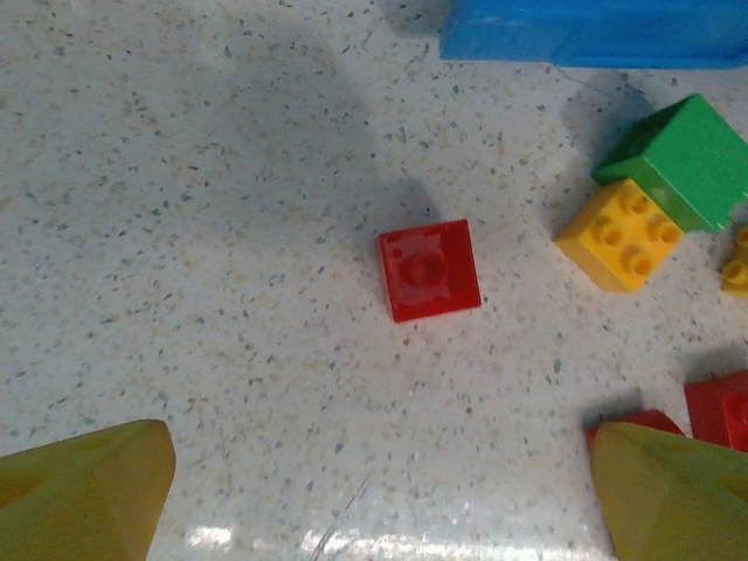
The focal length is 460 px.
Which vertical line of a 3x3 composition grid lies closer to the green lego at x=678, y=158: right or left?

Right

If this image were rotated 180 degrees, on which side of the green lego at x=678, y=158 would the small red square lego at x=429, y=270 be, left or right?

Right

